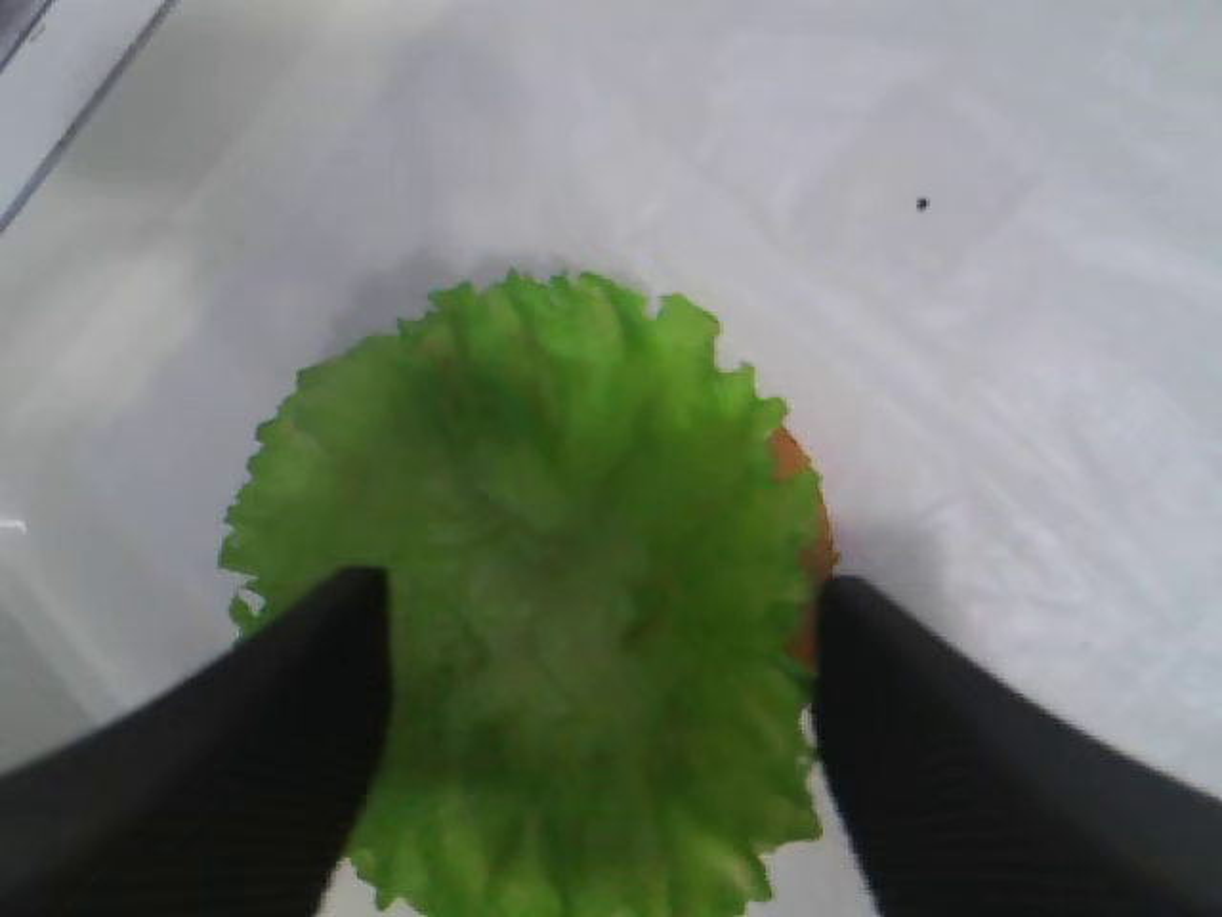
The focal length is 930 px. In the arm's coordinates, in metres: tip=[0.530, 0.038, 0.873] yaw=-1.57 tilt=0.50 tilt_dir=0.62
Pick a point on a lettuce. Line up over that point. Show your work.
Lettuce: pixel (545, 612)
Where the gripper would land: (645, 602)
Error right in the picture ≈ -0.015 m
Error up in the picture ≈ -0.002 m
Picture right, in the arm's axes = (cos(yaw), sin(yaw)) = (cos(-1.57), sin(-1.57)) = (0.001, -1.000)
Picture up, in the arm's axes = (-sin(yaw), cos(yaw)) = (1.000, 0.001)
Move = error right × picture right + error up × picture up = -0.015 × (0.001, -1.000) + (-0.002) × (1.000, 0.001) = (-0.002, 0.015) m
New position = tip + move = (0.530, 0.038) + (-0.002, 0.015) = (0.528, 0.053) m
Length of the move = √((-0.002)² + 0.015²) = 0.015 m
Lined up before the move (within 0.02 m)? 0.015 < 0.02, so yes
